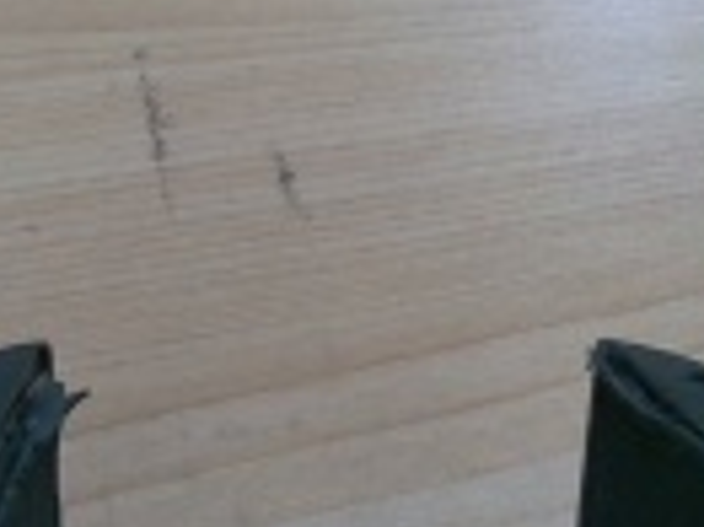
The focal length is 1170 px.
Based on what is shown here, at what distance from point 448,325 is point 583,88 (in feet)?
0.203

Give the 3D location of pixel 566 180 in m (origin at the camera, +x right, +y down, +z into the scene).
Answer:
(0.037, -0.014, 0.213)

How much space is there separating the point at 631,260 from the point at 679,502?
0.114 metres

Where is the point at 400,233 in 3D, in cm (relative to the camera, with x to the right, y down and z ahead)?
(0.8, -0.5, 20.3)

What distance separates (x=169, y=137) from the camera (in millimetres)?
214

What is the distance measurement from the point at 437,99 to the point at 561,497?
8.3 centimetres

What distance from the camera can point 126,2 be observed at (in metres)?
0.236

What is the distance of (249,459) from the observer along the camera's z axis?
173 millimetres

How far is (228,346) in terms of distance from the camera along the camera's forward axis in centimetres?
18.6

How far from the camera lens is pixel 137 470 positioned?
171 millimetres

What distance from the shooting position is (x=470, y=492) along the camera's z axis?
173mm

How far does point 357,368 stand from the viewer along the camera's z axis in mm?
185

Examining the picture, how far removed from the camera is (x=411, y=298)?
194 millimetres

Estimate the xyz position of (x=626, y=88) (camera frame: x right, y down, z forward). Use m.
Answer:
(0.050, -0.032, 0.228)

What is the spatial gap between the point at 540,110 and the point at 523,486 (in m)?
0.078

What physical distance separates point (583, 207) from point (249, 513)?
8.2 centimetres

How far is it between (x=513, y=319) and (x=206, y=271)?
0.166 ft

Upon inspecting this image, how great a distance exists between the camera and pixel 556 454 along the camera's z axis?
0.584 feet
